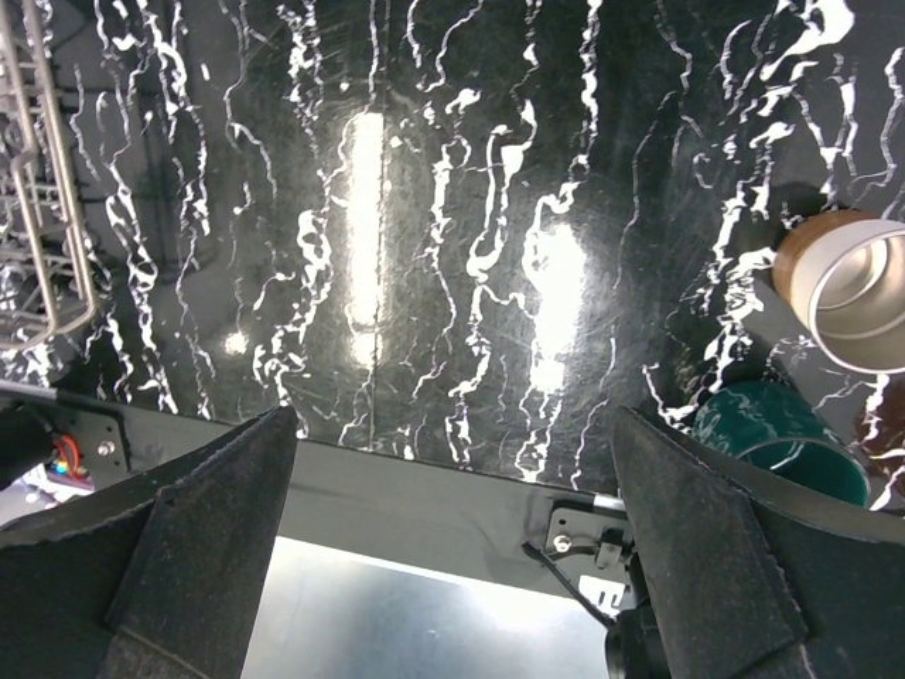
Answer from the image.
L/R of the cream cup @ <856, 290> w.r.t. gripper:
right
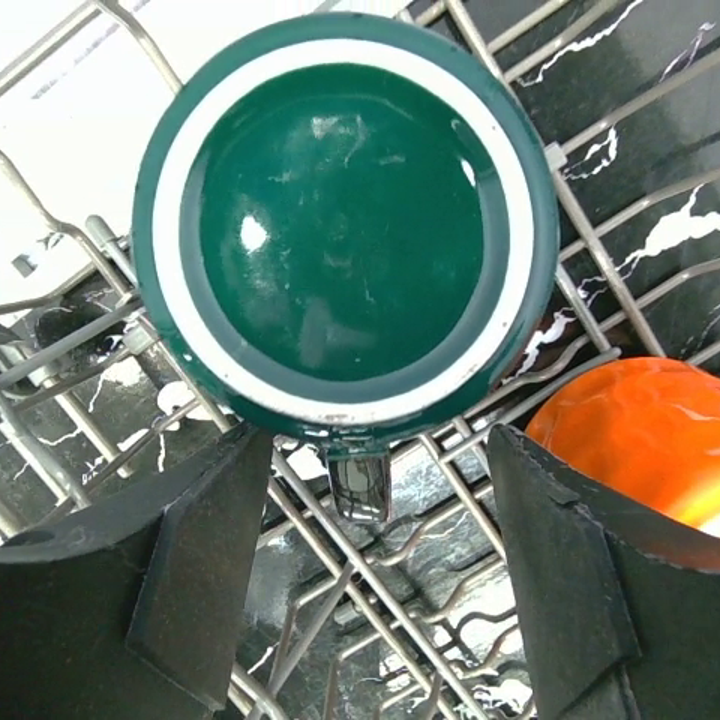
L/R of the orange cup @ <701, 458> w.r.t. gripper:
right
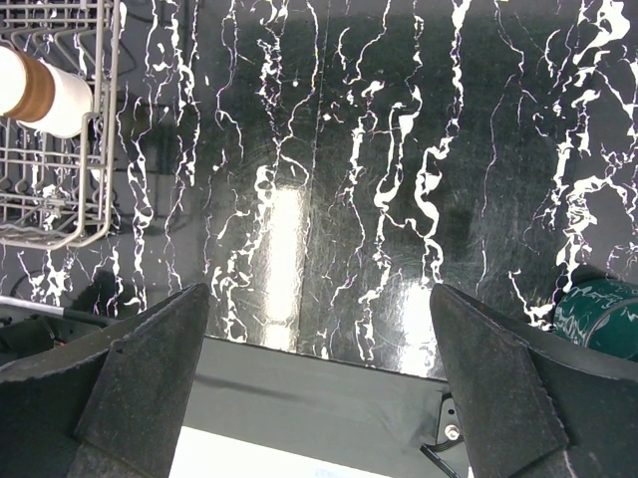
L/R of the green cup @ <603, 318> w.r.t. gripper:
right
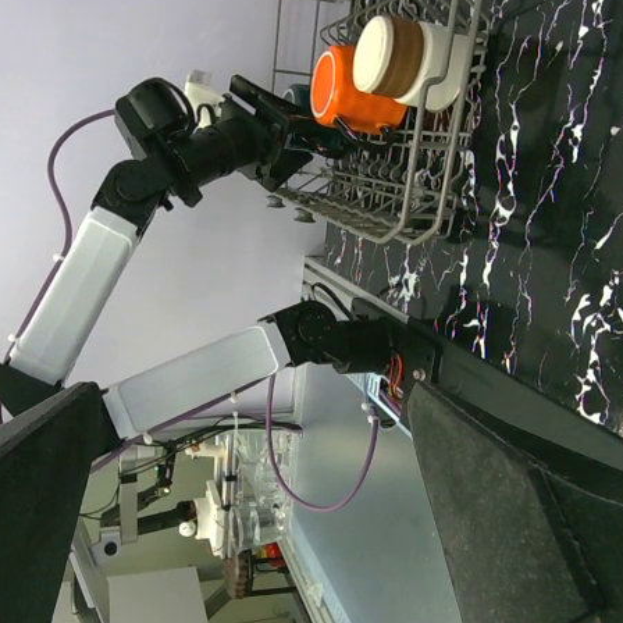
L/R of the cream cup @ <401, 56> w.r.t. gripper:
right
